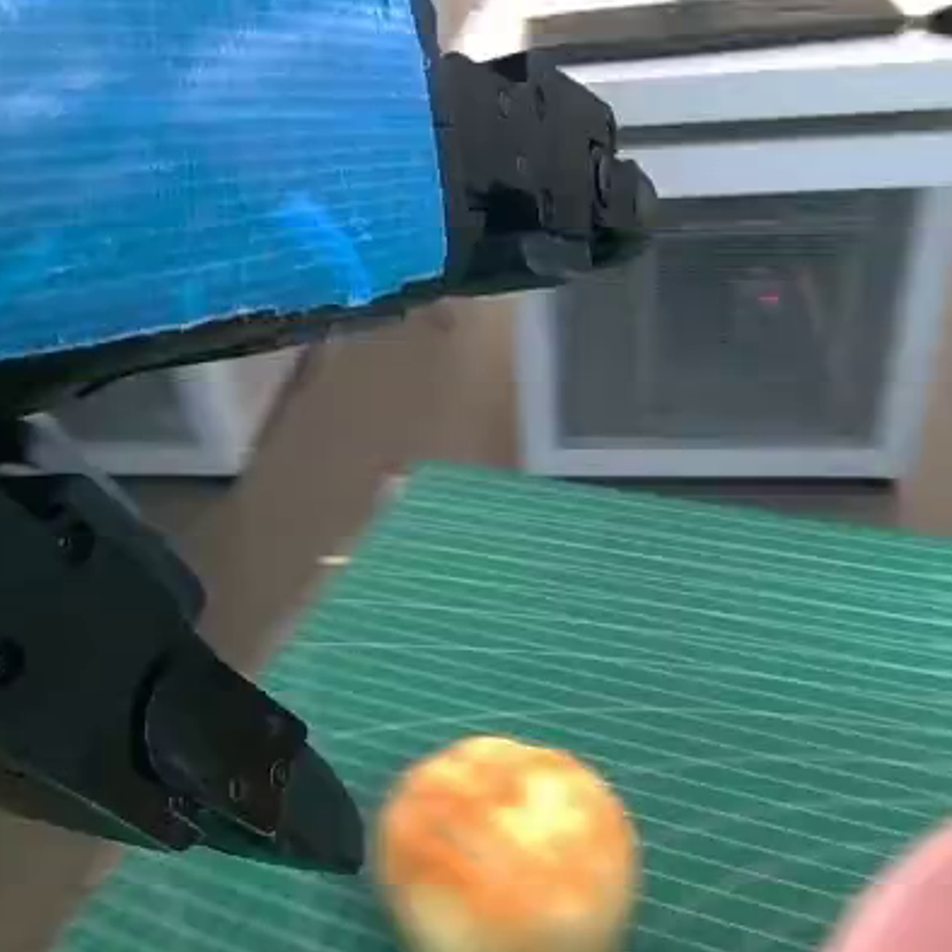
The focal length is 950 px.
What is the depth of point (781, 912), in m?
0.289
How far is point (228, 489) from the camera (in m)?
1.720
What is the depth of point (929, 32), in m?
1.036
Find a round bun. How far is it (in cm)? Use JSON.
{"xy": [506, 851], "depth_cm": 26.3}
